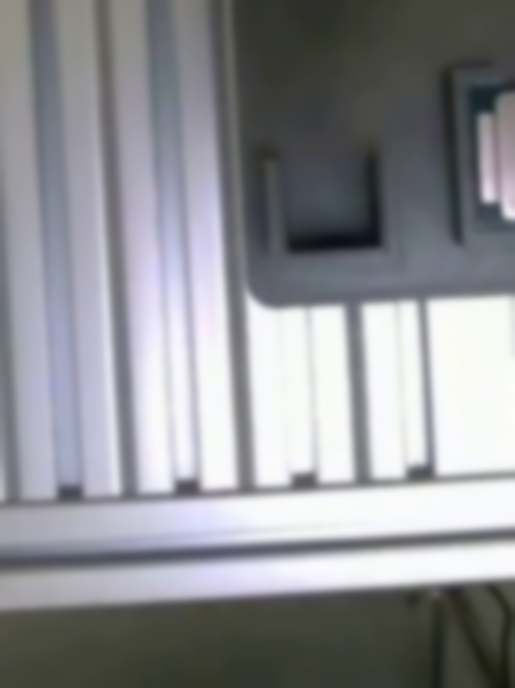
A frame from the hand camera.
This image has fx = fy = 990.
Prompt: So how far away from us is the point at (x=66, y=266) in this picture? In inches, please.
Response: 13.1 inches

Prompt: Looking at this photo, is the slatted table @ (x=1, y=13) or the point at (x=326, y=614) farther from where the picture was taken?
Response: The point at (x=326, y=614)

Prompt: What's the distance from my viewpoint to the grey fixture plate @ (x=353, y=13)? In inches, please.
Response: 12.3 inches

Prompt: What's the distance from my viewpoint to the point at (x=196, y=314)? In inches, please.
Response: 13.1 inches

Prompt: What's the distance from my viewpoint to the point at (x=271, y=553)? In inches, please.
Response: 13.4 inches

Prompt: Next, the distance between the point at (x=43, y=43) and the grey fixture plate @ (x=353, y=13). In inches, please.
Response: 4.1 inches

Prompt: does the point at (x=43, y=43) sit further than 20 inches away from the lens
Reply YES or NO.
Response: NO

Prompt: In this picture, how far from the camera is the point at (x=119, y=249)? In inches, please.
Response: 13.0 inches

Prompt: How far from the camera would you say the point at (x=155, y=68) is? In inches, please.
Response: 12.7 inches

